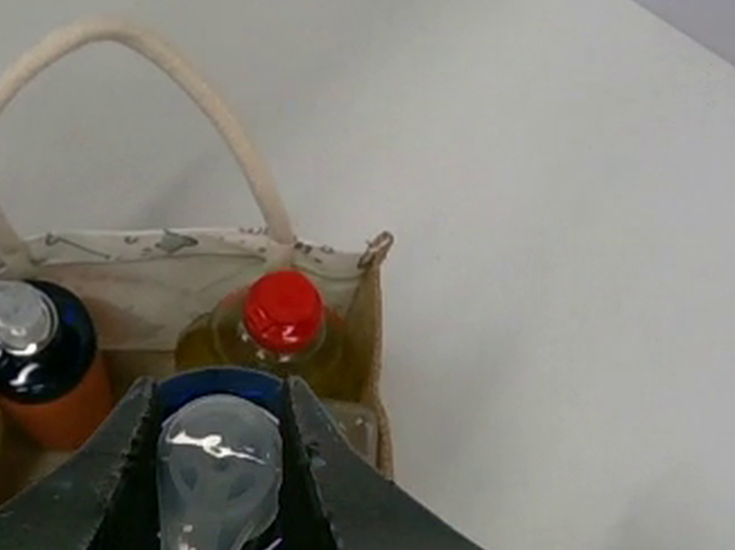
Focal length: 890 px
- How far away does the canvas bag sit from the point where this was shot, in mm? Answer in JSON.
- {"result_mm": 432}
- How far away does the red cap sit from the point where this was shot, in mm? Answer in JSON.
- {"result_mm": 325}
- In three-dimensional space, how far apart are the red cap at 283,313 and the canvas bag at 143,284, in mm? Answer in JSON.
- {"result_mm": 124}
- Confirm or deny: the red cap is wider than 50 millimeters. Answer in JSON.
- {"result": false}
